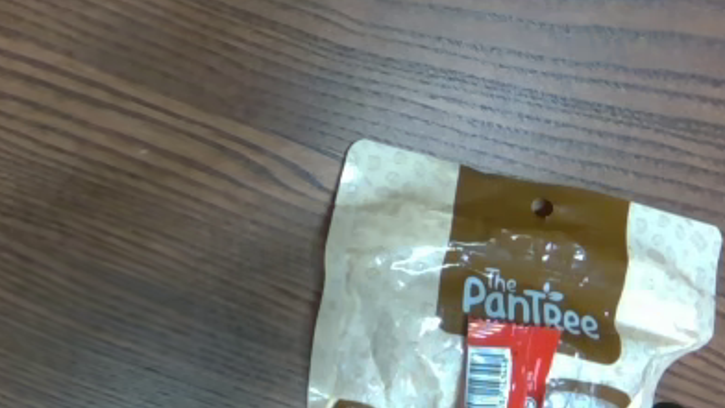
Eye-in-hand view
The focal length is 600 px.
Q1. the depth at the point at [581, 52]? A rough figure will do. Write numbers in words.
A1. Twenty-four centimetres.

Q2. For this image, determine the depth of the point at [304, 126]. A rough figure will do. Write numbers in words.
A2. Twenty-three centimetres.

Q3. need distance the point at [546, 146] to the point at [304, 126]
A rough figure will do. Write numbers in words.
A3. Nine centimetres.

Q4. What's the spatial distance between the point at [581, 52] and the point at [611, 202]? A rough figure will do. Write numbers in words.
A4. Six centimetres.

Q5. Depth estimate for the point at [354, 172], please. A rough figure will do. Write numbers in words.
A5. Twenty-three centimetres.

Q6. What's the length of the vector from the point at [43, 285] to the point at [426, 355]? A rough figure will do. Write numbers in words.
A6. Fifteen centimetres.

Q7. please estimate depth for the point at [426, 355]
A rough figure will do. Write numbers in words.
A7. Twenty-two centimetres.

